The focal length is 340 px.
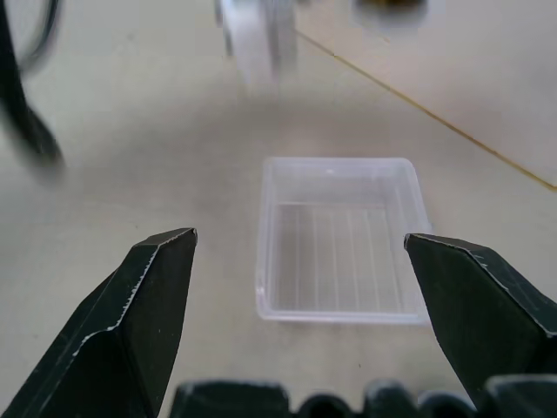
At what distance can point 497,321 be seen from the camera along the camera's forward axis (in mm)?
66

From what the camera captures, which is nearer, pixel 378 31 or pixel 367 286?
pixel 367 286

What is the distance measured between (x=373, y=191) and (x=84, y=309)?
0.239 metres

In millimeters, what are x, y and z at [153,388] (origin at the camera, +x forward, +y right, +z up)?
(68, -24, -36)

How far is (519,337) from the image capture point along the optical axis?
0.062m

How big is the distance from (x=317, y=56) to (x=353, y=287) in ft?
0.873

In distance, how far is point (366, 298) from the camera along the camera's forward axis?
0.730 ft

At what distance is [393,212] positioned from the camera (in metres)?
0.260

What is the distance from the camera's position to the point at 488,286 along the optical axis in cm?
6.8

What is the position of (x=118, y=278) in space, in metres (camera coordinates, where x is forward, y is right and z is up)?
(0.066, -0.030, -0.013)

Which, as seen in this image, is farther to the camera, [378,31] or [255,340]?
[378,31]

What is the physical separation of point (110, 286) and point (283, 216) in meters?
0.200

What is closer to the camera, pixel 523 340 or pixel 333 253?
pixel 523 340

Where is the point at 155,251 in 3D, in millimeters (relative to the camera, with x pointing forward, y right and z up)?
(73, -25, -9)

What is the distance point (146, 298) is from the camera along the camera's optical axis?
66 mm

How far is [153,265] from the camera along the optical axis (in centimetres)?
7.0

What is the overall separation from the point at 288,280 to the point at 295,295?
0.011 meters

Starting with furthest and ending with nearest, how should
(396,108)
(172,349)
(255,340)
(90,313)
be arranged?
(396,108), (255,340), (172,349), (90,313)

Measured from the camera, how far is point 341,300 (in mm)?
222

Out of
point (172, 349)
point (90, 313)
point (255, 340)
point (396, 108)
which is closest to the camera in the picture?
point (90, 313)

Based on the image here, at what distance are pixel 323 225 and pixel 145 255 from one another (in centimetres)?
19.4

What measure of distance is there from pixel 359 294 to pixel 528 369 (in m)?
0.167

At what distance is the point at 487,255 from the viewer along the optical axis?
7.4 centimetres
